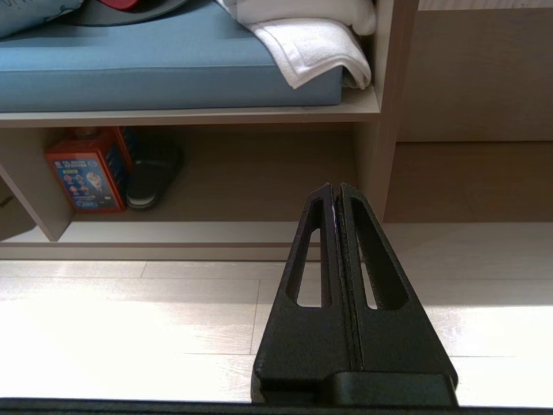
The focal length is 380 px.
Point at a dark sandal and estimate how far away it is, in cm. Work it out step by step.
Position in the image: (154, 175)
Opposite edges: (133, 167), (172, 181)
Span in pixels = √((172 - 133)² + (181 - 167)²) = 41 px
Actual span ≈ 10.9 cm
Depth = focal length · actual span / span in pixels = 380 · 10.9 / 41 = 101.0 cm
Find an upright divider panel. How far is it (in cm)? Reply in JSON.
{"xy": [373, 150], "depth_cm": 75.0}
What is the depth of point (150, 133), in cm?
115.2
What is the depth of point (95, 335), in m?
0.846
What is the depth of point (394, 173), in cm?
117.7
